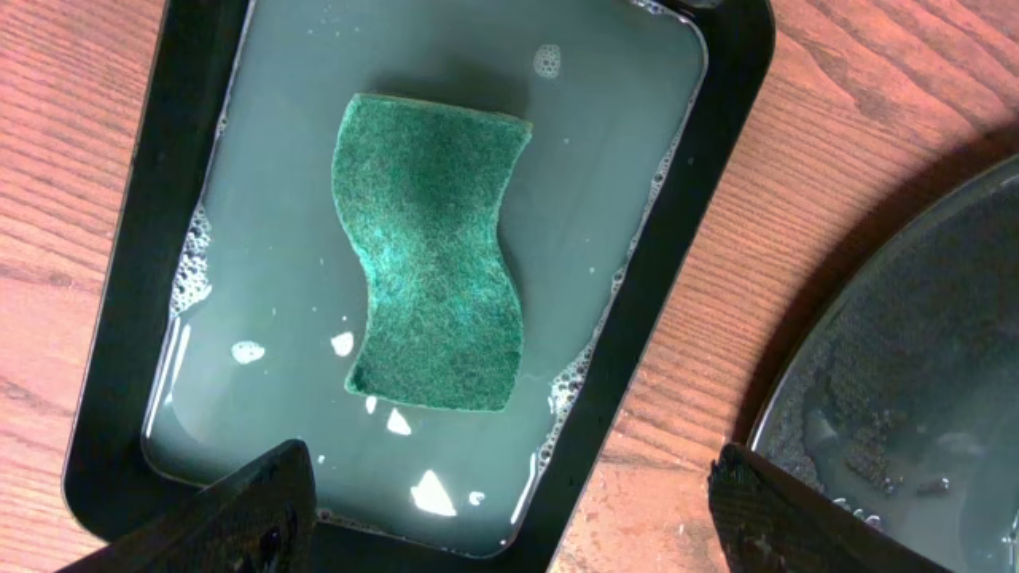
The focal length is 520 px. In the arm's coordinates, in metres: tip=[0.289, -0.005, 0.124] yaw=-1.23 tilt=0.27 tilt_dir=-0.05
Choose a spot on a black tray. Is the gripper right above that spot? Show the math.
Black tray: at (118, 494)
Where the gripper would land: (482, 326)
Offset right in the image ≈ -0.148 m
Offset up in the image ≈ -0.074 m
Image right, in the arm's axes = (cos(yaw), sin(yaw)) = (cos(-1.23), sin(-1.23)) = (0.334, -0.942)
Image up, in the arm's axes = (-sin(yaw), cos(yaw)) = (0.942, 0.334)
Move = offset right × image right + offset up × image up = -0.148 × (0.334, -0.942) + (-0.074) × (0.942, 0.334) = (-0.119, 0.115) m
Goal = tip + move = (0.289, -0.005) + (-0.119, 0.115) = (0.170, 0.110) m
Length of the move = √((-0.119)² + 0.115²) = 0.165 m
Lined up (within 0.02 m)? 0.165 ≥ 0.02, so no
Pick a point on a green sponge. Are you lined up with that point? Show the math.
Green sponge: at (425, 153)
Where the gripper would land: (482, 326)
Offset right in the image ≈ -0.020 m
Offset up in the image ≈ 0.061 m
Image right, in the arm's axes = (cos(yaw), sin(yaw)) = (cos(-1.23), sin(-1.23)) = (0.334, -0.942)
Image up, in the arm's axes = (-sin(yaw), cos(yaw)) = (0.942, 0.334)
Move = offset right × image right + offset up × image up = -0.020 × (0.334, -0.942) + 0.061 × (0.942, 0.334) = (0.051, 0.039) m
Goal = tip + move = (0.289, -0.005) + (0.051, 0.039) = (0.340, 0.034) m
Length of the move = √(0.051² + 0.039²) = 0.064 m
Lined up (within 0.02 m)? 0.064 ≥ 0.02, so no
